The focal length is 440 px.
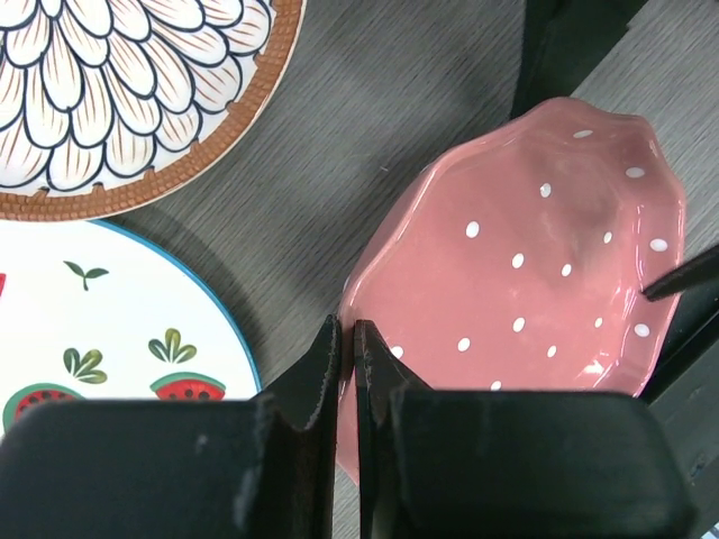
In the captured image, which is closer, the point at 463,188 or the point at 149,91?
the point at 463,188

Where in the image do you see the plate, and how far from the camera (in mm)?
(528, 257), 186 mm

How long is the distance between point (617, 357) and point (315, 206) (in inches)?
6.78

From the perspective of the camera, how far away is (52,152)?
178 millimetres

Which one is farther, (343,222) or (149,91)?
(343,222)

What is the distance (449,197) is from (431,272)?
2.8 cm

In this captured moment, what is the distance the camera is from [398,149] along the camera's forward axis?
213 millimetres

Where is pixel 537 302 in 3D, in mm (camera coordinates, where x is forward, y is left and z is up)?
(196, -79, -14)

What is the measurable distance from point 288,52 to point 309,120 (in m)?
0.042

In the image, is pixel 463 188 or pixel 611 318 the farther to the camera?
pixel 611 318

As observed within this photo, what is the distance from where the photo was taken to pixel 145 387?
0.702 ft

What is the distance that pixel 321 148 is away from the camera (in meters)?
0.208

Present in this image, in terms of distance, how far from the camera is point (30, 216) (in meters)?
0.166

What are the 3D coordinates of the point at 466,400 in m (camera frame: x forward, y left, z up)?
(0.035, -0.008, -0.010)

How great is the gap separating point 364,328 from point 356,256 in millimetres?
96

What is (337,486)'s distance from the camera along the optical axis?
0.250 m

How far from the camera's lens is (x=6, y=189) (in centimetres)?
16.8

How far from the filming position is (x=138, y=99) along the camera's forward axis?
184 millimetres
